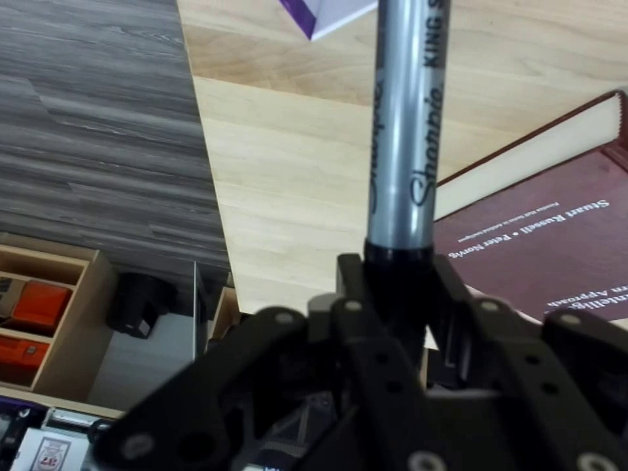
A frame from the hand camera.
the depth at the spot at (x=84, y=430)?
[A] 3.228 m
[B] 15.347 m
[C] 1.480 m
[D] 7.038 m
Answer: [A] 3.228 m
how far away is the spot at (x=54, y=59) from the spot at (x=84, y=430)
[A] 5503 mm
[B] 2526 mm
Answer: [B] 2526 mm
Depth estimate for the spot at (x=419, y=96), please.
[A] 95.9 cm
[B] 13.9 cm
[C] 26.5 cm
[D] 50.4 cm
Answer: [B] 13.9 cm
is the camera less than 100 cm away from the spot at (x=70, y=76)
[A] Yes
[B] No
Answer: [B] No
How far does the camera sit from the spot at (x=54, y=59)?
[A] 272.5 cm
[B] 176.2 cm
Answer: [B] 176.2 cm
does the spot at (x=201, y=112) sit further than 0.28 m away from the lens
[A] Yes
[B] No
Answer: [A] Yes
